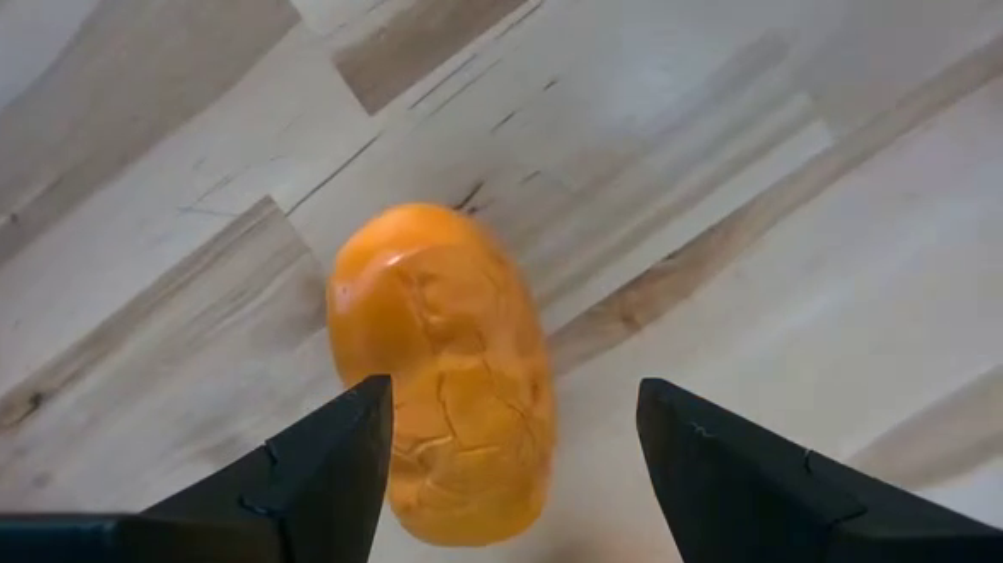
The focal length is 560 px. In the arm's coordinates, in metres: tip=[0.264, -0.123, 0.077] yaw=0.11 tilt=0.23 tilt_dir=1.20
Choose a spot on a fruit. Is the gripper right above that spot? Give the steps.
Fruit: pixel (430, 307)
Where the gripper would land: (497, 382)
Error right in the image ≈ -0.015 m
Error up in the image ≈ 0.018 m
Image right, in the arm's axes = (cos(yaw), sin(yaw)) = (cos(0.11), sin(0.11)) = (0.994, 0.110)
Image up, in the arm's axes = (-sin(yaw), cos(yaw)) = (-0.110, 0.994)
Move = error right × image right + error up × image up = -0.015 × (0.994, 0.110) + 0.018 × (-0.110, 0.994) = (-0.017, 0.016) m
Target = tip + move = (0.264, -0.123) + (-0.017, 0.016) = (0.247, -0.107) m
Distance to move = √((-0.017)² + 0.016²) = 0.023 m
Lined up (within 0.02 m)? 0.023 ≥ 0.02, so no
